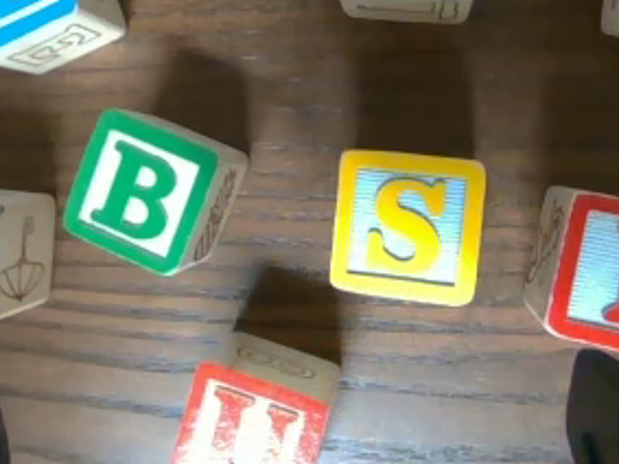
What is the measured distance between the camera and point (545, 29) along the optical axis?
0.171 meters

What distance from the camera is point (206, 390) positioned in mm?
159

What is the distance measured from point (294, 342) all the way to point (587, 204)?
80mm

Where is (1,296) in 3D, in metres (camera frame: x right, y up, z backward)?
(-0.075, -0.016, -0.169)

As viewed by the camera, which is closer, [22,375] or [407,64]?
[407,64]

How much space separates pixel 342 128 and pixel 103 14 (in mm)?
66

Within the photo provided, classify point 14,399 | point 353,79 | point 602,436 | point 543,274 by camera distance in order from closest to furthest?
point 602,436
point 543,274
point 353,79
point 14,399

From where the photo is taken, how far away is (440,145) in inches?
6.95

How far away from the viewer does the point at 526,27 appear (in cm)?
17.1

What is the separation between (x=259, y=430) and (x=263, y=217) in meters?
0.054

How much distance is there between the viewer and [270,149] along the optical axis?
183 millimetres

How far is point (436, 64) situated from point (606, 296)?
0.221 ft

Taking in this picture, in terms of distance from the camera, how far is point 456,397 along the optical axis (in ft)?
0.596

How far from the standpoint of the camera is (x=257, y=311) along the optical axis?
0.187 meters

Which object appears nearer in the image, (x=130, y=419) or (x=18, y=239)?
(x=18, y=239)

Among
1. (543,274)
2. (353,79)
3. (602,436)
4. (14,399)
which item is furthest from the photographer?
(14,399)

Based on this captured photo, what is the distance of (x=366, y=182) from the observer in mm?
150

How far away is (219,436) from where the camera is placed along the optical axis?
160 millimetres

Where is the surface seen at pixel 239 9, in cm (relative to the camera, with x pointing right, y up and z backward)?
(-1.8, 5.8, -18.1)

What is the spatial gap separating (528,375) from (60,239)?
126mm

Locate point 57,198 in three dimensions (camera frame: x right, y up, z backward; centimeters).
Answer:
(-7.0, 0.9, -19.2)

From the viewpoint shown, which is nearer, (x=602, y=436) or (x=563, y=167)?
(x=602, y=436)
